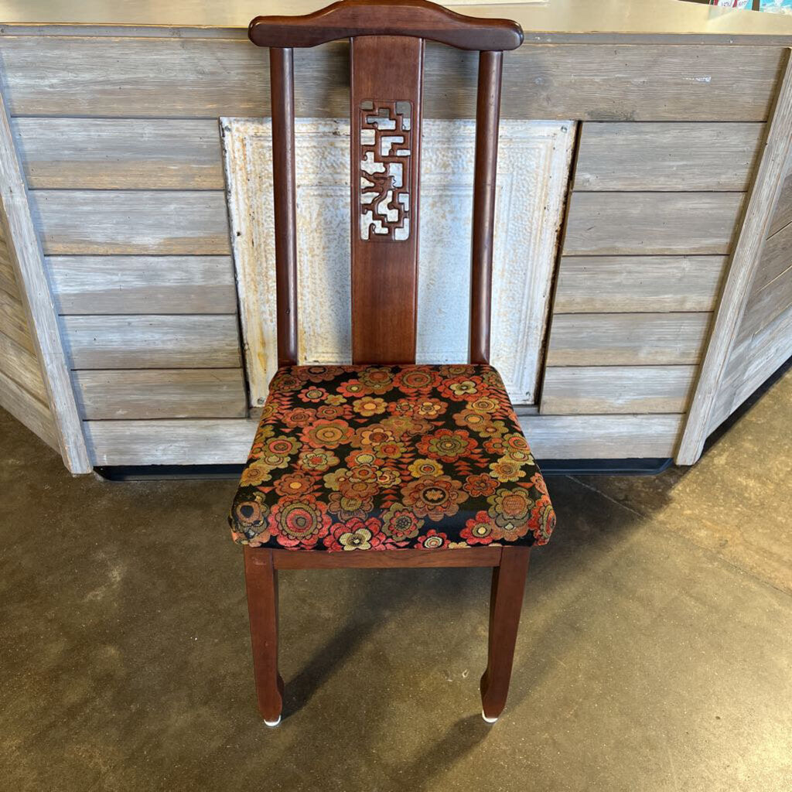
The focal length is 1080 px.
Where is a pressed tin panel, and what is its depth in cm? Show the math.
Position in the image: (437, 242)
Opposite edges: (235, 242), (556, 242)
Size in the image = 556 − 235 = 321 px
Real size ≈ 58.0 cm
Distance from the camera = focal length × real size ÷ size in the image = 1080 × 58.0 ÷ 321 = 195.1 cm
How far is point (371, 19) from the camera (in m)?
1.619
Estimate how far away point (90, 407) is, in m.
2.110
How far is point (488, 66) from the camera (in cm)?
167.0
